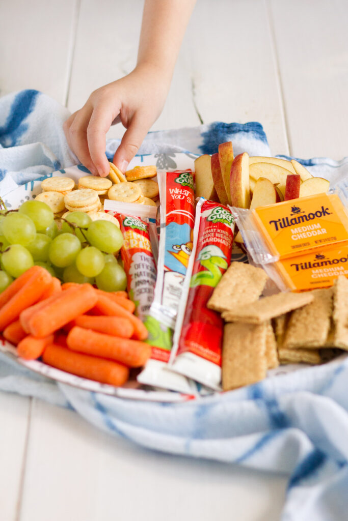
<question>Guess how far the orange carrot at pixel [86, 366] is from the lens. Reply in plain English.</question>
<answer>I'd estimate 0.43 m.</answer>
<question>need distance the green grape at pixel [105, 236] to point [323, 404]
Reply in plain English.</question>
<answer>Around 0.19 m, point to point.</answer>
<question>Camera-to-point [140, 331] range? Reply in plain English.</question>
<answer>0.44 m.</answer>
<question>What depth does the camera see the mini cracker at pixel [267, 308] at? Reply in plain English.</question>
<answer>Looks like 0.44 m.</answer>
